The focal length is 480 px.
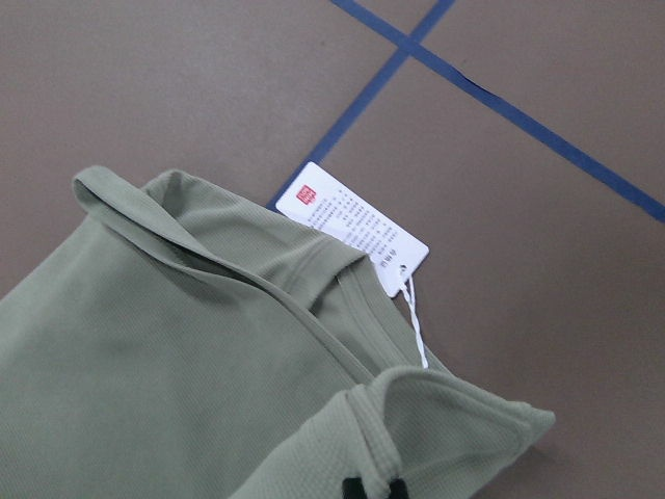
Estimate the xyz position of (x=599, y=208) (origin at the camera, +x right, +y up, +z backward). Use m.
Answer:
(0.162, 0.024, -0.293)

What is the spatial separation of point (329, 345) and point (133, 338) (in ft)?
0.42

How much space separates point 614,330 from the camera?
278mm

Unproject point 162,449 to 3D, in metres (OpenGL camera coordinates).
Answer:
(-0.107, -0.126, -0.299)

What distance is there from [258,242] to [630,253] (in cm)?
23.1

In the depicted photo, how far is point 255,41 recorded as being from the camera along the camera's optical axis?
1.167ft

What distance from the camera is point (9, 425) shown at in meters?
0.32

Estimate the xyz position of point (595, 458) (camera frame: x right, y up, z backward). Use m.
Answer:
(0.146, -0.118, -0.267)

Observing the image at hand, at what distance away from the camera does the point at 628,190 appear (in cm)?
29.2

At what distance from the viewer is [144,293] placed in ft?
1.04

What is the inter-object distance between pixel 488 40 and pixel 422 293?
7.05 inches

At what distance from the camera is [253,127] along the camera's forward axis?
0.34m

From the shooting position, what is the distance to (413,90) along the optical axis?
32.8 cm

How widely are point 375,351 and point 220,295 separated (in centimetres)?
10.6

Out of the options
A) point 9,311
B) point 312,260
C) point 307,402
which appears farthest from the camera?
point 9,311

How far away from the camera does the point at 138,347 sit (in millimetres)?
312

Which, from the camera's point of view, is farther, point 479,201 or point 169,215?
point 169,215

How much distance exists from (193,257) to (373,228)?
121 mm

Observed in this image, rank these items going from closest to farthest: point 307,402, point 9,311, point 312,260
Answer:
point 307,402 → point 312,260 → point 9,311

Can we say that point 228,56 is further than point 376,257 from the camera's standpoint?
Yes

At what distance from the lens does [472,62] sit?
325 millimetres

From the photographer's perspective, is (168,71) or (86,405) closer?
(86,405)

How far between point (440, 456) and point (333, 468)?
75 millimetres
